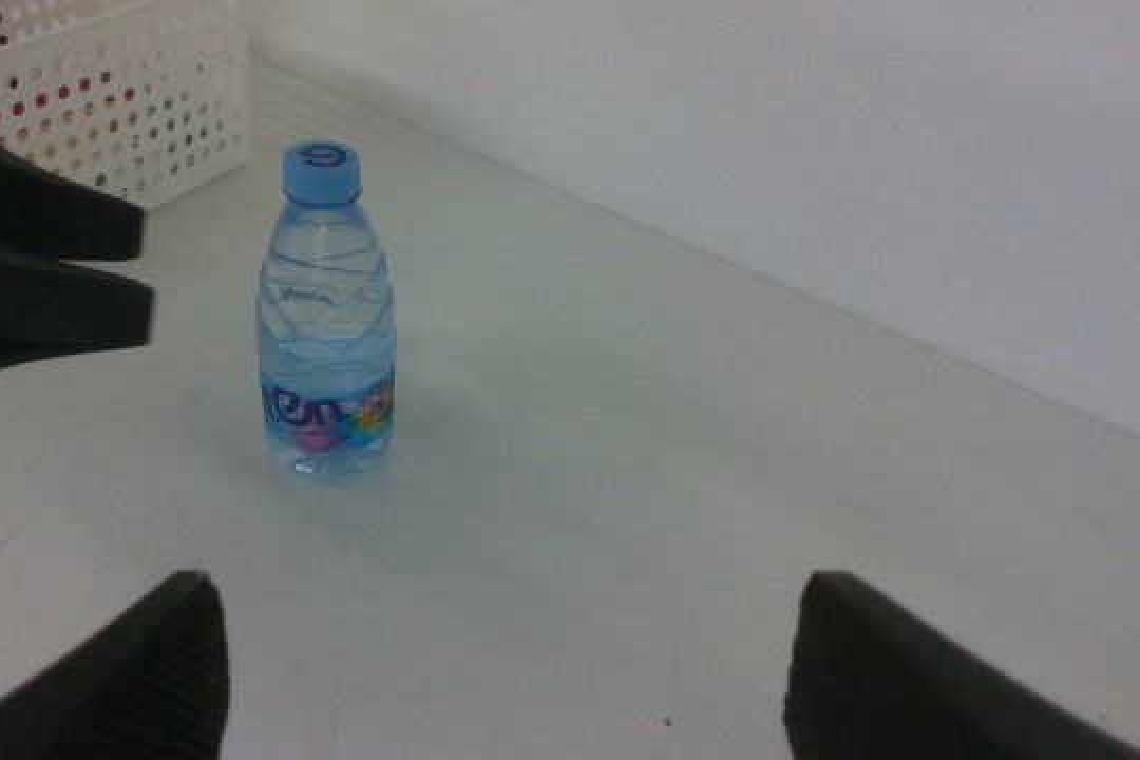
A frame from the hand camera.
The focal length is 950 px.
Input: If the photo were rotated 360 degrees, which side would the white basket seen at (x=100, y=83) end up on, right or left?
Output: left
Input: In which direction, right or left, would the white basket seen at (x=100, y=83) travel across the frame if it were taken away from the middle?
Output: left
